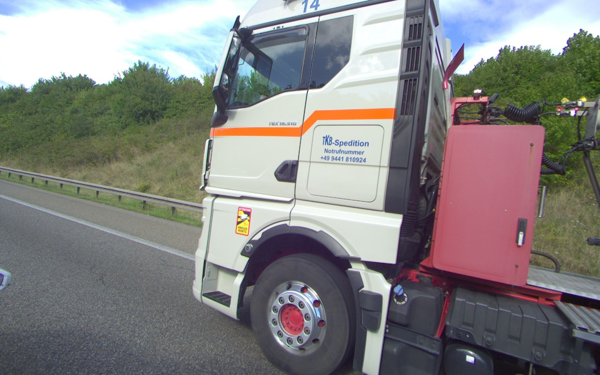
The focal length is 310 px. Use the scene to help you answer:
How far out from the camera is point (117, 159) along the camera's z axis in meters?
24.9

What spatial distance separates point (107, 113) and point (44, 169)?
1487 centimetres

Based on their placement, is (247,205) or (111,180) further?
(111,180)

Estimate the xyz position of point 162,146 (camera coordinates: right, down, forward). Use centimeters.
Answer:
(-1190, -407, 2652)

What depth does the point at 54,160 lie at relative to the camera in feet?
87.3

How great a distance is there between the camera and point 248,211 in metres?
2.87

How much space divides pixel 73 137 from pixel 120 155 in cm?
1172

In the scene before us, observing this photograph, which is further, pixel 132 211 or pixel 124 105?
pixel 124 105

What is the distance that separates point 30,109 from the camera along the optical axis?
50.6 m

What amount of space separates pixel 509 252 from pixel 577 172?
979mm

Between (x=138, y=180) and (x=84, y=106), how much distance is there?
115ft

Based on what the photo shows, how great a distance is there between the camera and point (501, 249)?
2139 millimetres

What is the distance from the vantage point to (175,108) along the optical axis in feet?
115

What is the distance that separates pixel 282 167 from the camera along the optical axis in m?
2.72

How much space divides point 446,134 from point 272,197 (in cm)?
154

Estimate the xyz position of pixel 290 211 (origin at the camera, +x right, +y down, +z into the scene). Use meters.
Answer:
(-0.10, 0.13, 2.66)

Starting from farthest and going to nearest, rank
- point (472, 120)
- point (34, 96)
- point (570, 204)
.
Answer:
point (34, 96)
point (472, 120)
point (570, 204)

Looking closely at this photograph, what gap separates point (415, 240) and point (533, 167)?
36.1 inches

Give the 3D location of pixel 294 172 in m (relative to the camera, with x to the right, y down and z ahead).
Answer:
(-0.06, -0.19, 2.67)

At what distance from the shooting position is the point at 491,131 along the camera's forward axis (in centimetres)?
221

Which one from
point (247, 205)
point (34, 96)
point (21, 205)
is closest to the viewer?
point (247, 205)

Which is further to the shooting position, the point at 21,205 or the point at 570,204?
the point at 21,205

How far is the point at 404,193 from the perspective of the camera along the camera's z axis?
2205 millimetres
